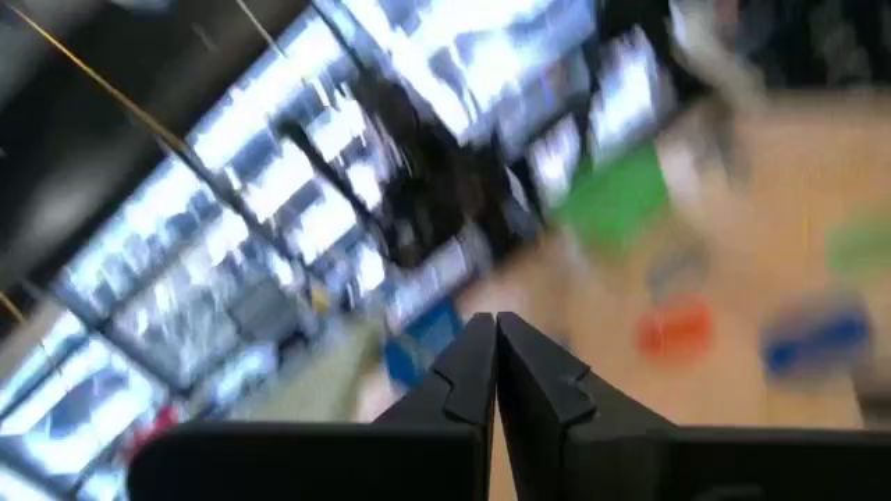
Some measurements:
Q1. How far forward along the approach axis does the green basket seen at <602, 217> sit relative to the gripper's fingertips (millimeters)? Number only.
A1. 397

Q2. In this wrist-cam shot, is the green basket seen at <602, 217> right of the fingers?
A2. yes

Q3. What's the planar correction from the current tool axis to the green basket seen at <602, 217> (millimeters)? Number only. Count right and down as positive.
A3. (161, 79)

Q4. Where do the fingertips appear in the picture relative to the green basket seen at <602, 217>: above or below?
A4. below

